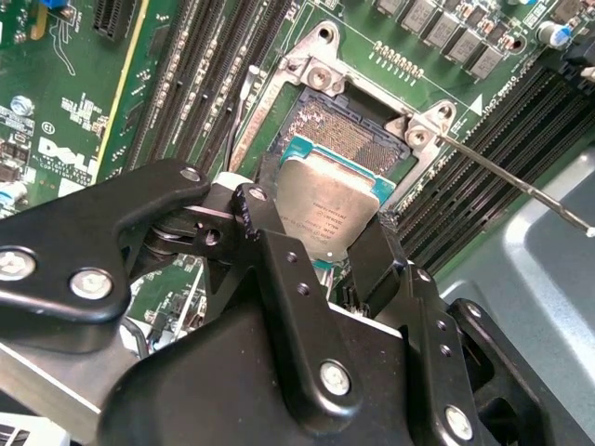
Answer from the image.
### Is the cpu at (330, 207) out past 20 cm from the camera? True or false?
false

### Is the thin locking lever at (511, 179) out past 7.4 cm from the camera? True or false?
true

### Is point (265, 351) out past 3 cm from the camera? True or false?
true

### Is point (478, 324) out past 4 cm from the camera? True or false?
true

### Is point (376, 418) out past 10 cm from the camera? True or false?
false

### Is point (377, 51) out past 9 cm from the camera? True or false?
true

